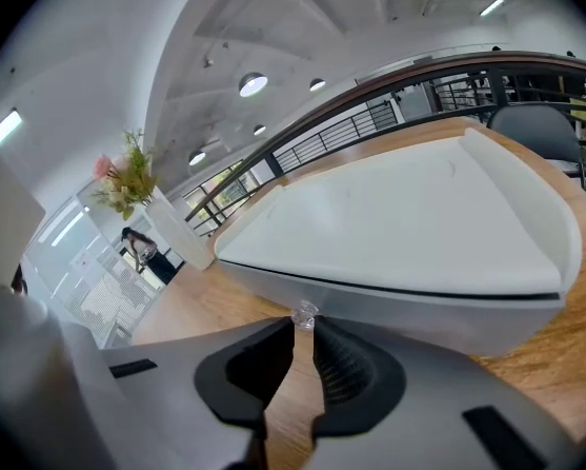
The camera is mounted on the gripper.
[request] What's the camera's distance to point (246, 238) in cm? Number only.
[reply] 15.9
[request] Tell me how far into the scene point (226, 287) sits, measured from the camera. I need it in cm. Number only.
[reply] 28.2
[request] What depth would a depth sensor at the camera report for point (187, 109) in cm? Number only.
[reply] 304.7
